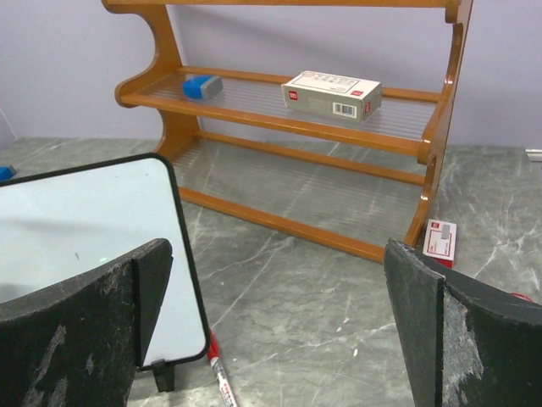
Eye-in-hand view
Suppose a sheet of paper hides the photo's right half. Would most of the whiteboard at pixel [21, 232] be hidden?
no

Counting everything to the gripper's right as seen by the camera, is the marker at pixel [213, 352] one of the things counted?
no

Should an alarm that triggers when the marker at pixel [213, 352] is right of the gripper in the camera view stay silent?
yes

